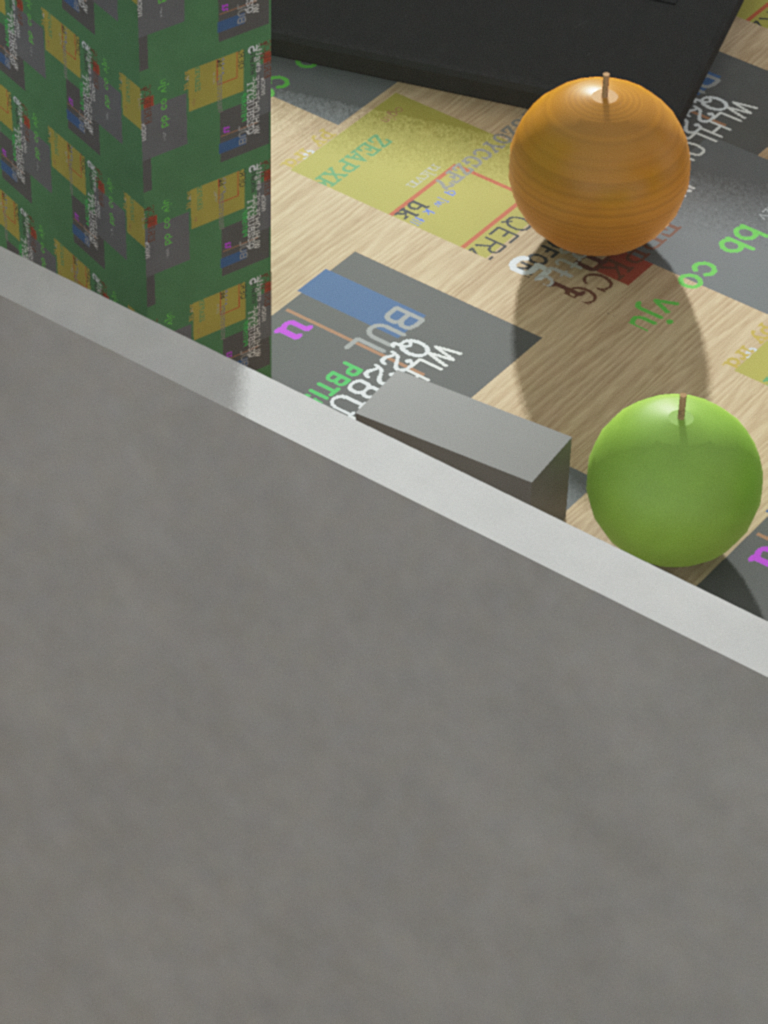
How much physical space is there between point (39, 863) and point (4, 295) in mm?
268

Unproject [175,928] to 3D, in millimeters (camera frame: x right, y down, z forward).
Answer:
(-76, 153, 1205)

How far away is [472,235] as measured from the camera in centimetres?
132.1

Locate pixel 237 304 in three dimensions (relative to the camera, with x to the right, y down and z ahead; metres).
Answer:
(-0.054, -0.076, 1.211)

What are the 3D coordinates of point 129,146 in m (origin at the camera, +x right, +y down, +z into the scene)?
(-0.089, -0.127, 1.145)

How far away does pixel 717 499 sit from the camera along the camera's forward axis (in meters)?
1.136

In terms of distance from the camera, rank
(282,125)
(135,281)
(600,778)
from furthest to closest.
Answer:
(282,125), (135,281), (600,778)

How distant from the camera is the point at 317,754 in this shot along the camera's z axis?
1.092m

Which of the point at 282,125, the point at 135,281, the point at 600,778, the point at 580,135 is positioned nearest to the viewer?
the point at 600,778

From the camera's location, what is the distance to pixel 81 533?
1109mm

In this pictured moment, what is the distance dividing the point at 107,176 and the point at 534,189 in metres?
0.193

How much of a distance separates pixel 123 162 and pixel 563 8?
1.109ft

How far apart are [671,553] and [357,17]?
37.4cm

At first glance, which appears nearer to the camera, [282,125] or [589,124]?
[589,124]

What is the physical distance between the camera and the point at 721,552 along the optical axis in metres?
1.155

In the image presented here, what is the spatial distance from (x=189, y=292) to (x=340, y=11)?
10.82 inches

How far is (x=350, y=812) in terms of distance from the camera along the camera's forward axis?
1.098 m

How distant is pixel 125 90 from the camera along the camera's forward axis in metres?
1.131

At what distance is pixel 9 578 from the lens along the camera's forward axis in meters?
1.150

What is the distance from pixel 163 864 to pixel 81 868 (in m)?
0.049

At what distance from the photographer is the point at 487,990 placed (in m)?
1.104

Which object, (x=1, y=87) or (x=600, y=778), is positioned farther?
(x=1, y=87)
